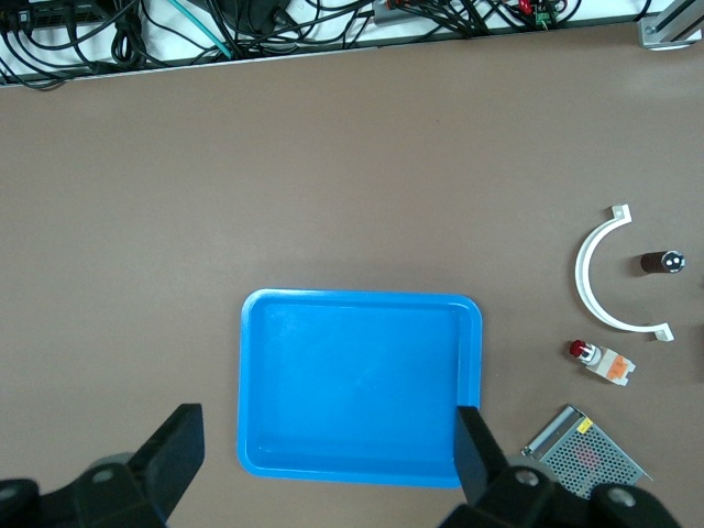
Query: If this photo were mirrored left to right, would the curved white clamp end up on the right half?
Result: no
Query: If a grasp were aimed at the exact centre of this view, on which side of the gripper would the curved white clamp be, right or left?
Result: right
